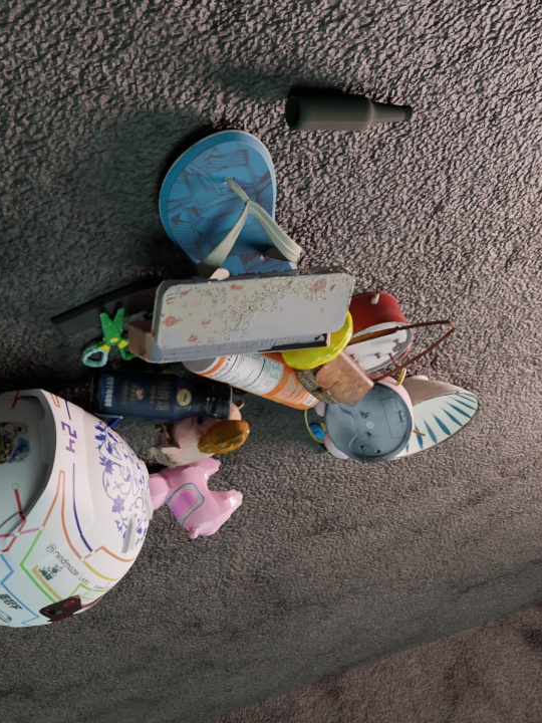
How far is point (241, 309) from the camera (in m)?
0.898
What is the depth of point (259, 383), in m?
1.076
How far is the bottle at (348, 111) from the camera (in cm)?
82.4
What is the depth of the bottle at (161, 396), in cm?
105.6
